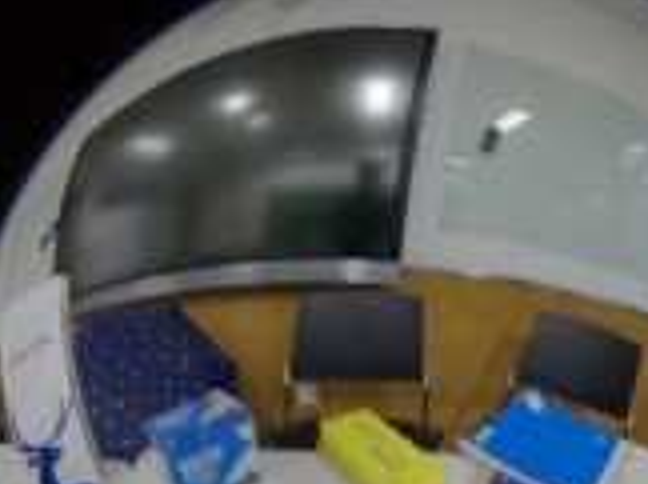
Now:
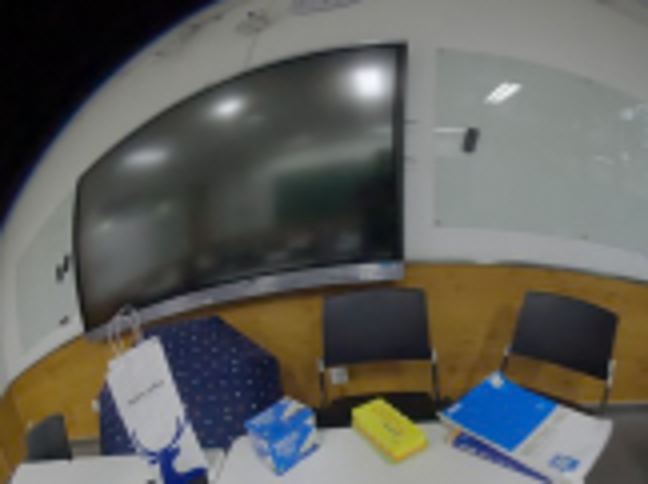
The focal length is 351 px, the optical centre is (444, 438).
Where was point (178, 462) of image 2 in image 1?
[59, 469]
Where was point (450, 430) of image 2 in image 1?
[480, 467]
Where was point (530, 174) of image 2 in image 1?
[550, 183]
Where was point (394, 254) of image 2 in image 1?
[390, 252]
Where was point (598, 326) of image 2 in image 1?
[620, 356]
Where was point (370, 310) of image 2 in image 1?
[354, 313]
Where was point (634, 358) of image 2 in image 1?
[638, 400]
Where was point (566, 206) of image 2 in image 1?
[584, 224]
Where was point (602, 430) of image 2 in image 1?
out of view
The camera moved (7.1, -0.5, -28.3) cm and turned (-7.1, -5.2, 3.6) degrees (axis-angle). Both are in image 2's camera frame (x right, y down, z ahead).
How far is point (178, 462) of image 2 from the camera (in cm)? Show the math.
In image 1: (59, 469)
Lens distortion: too large to triangulate
Estimated depth ≈ 53.1 cm
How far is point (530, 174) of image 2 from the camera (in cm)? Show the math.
In image 1: (550, 183)
Lens distortion: too large to triangulate
Estimated depth ≈ 120.2 cm
